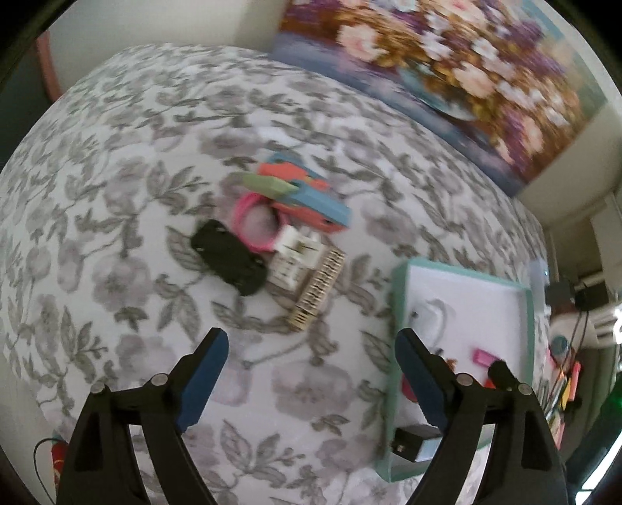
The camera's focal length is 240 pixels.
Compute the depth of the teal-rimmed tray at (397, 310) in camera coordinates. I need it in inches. 8.7 inches
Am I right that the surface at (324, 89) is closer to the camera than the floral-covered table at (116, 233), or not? no
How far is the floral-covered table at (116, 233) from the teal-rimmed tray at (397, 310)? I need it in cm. 29.7 centimeters
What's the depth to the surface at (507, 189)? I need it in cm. 36.7 centimeters
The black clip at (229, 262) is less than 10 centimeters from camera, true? no
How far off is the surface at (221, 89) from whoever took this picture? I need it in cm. 27.1 centimeters
